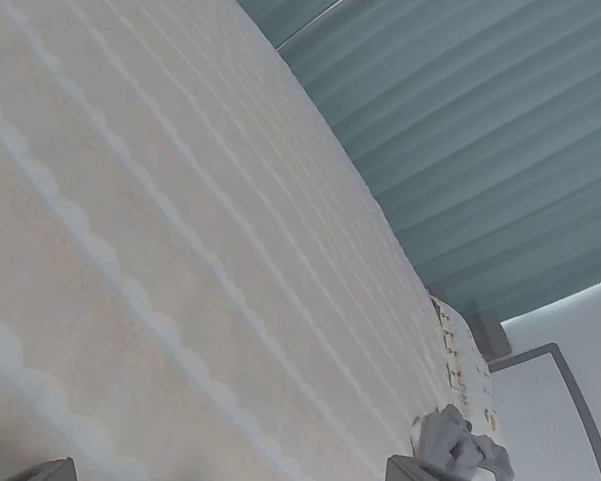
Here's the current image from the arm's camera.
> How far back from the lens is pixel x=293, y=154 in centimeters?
about 59.6 cm
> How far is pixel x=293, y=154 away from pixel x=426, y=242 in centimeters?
about 123.7 cm
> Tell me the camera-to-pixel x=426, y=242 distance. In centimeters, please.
about 165.4 cm
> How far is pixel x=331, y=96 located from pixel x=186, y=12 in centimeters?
about 103.3 cm
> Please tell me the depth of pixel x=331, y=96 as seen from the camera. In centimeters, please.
about 147.8 cm
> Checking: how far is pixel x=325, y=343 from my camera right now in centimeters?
about 35.4 cm
